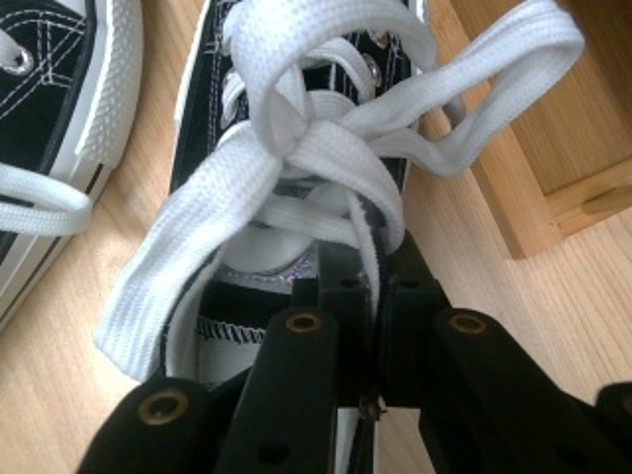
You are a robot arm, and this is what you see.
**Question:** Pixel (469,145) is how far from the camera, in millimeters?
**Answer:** Looks like 111 millimeters.

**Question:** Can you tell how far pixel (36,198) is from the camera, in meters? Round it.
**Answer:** About 0.14 meters.

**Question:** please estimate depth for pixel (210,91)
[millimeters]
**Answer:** About 136 millimeters.

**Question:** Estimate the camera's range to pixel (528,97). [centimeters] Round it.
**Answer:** Looks like 9 centimeters.

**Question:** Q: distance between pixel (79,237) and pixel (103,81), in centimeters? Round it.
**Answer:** Around 6 centimeters, point to point.

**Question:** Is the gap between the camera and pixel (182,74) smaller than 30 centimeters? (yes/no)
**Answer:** Yes.

